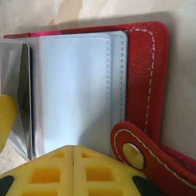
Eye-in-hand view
Find the gripper displacement, left-right and up-down in the camera view, that aligns it with the card holder at 145,68.
(a) right 2.4 centimetres / up 4.9 centimetres
(b) left 2.4 centimetres / up 4.9 centimetres
(c) right 2.4 centimetres / down 4.9 centimetres
(d) left 2.4 centimetres / down 4.9 centimetres
(a)
What's the distance to the card holder at 145,68 from the camera position?
(a) 22.6 centimetres
(b) 6.5 centimetres
(c) 12.1 centimetres
(b)
